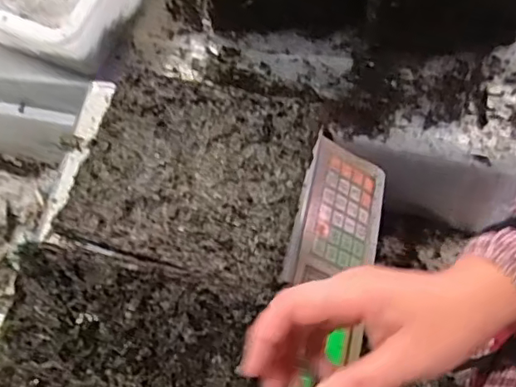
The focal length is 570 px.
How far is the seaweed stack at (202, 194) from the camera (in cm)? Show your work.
Edges: (88, 144), (299, 204)
Physical span ≈ 19.3 cm
Apparent span = √((299 − 88)² + (204 − 144)²) = 219 px
Depth = focal length × physical span / apparent span = 570 × 19.3 / 219 = 50.2 cm
